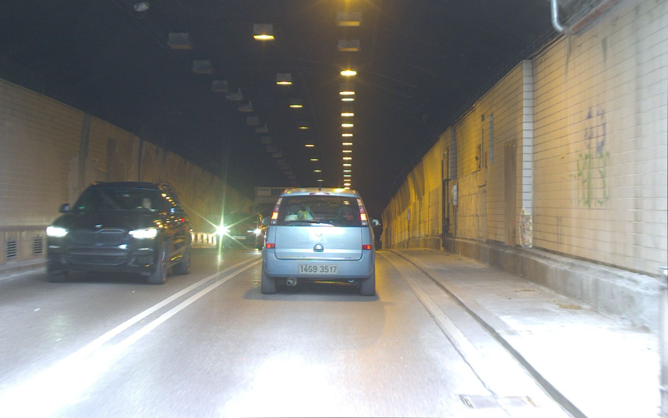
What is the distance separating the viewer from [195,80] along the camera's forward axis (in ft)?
114

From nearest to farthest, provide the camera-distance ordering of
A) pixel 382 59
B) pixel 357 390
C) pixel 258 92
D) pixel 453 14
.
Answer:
pixel 357 390
pixel 453 14
pixel 382 59
pixel 258 92

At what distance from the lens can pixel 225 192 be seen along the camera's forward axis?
6140 cm

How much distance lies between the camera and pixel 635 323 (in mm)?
12331

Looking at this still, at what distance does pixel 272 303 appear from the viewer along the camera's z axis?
53.3 feet

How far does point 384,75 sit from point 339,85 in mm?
5271

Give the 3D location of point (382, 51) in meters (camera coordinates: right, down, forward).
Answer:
(1.21, -3.63, 28.55)

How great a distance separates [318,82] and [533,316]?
24.3 meters

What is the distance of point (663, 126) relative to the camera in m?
12.2

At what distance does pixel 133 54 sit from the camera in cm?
2762

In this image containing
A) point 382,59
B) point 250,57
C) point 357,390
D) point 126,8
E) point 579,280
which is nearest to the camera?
point 357,390

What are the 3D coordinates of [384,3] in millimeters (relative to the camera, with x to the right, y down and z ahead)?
(983, -3728, 22241)

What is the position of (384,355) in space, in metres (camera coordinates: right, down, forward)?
(0.49, 1.40, 11.13)

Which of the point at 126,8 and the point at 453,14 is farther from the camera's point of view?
the point at 126,8

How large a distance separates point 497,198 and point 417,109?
1319cm

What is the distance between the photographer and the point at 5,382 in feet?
30.1

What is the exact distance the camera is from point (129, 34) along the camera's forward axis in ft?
83.5

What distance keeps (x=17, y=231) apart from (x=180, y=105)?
52.5 ft

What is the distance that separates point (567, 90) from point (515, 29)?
2817 millimetres

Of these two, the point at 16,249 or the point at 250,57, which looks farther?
the point at 250,57

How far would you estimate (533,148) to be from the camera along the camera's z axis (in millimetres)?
20131

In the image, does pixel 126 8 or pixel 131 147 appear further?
pixel 131 147

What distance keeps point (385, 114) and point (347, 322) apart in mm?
30755
